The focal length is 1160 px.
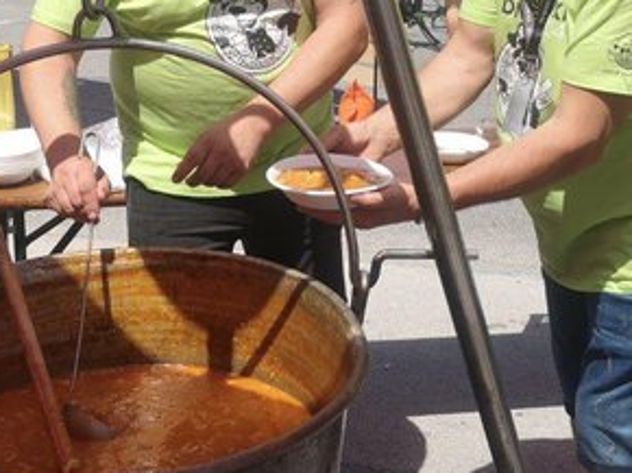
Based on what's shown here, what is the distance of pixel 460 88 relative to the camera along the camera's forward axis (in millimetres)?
2490

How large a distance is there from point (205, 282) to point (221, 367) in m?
0.19

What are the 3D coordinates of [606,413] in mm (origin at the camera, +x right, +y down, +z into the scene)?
(562, 339, 2269)

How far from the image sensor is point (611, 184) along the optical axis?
2.15m

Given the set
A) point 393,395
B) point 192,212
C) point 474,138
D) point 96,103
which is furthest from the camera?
point 96,103

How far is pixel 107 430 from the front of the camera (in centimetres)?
185

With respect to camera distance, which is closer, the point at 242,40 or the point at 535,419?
the point at 242,40

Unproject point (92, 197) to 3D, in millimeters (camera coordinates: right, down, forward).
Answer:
(-397, -70, 2056)

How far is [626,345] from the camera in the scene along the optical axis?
222 cm

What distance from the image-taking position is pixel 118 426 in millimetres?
1926

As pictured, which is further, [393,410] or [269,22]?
[393,410]

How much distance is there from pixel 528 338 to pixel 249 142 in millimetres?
2258

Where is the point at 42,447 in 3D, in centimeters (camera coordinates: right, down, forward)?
(-43, 33, 186)

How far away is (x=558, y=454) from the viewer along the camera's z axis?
341cm

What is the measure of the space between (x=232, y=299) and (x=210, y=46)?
644 millimetres

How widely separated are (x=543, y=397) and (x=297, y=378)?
1.95 m

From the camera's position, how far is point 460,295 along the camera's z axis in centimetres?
174

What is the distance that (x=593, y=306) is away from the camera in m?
2.25

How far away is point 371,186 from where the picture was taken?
210cm

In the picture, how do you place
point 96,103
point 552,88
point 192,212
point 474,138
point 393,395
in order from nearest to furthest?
point 552,88
point 192,212
point 474,138
point 393,395
point 96,103

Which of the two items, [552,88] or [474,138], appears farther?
[474,138]

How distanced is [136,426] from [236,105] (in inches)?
30.7

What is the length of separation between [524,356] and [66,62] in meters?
2.20
